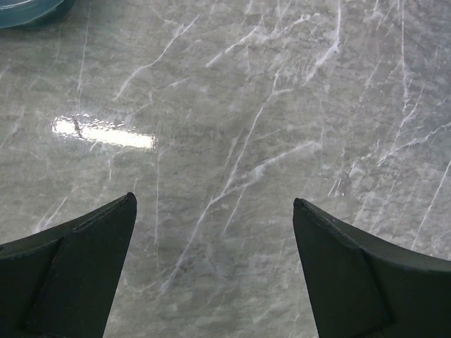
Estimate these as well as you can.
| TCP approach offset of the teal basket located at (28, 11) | 123 millimeters |
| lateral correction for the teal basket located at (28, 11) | Left |
